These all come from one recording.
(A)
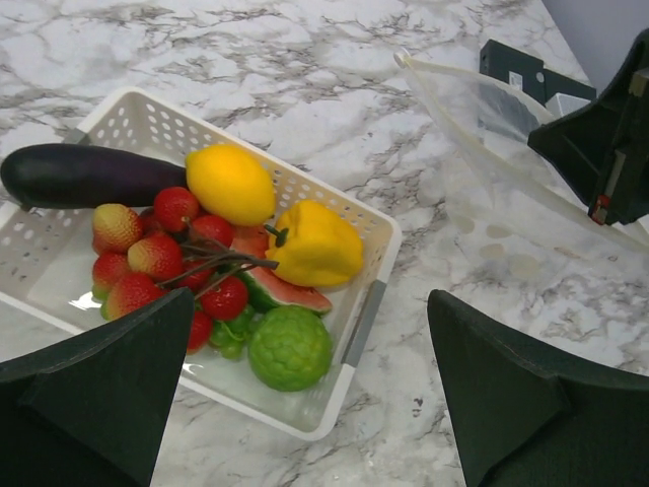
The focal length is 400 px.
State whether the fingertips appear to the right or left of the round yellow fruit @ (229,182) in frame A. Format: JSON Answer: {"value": "right"}
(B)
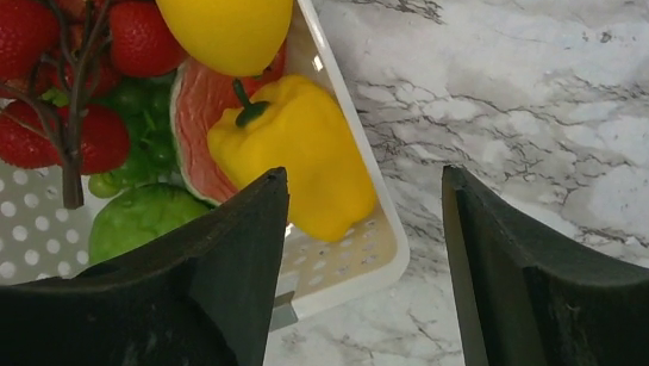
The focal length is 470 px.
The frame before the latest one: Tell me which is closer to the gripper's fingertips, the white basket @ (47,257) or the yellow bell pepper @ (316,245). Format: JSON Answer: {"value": "yellow bell pepper"}
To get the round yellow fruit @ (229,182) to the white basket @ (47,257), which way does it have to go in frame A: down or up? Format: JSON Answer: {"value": "down"}
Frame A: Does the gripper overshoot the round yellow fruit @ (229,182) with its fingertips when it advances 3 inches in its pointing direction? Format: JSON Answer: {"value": false}
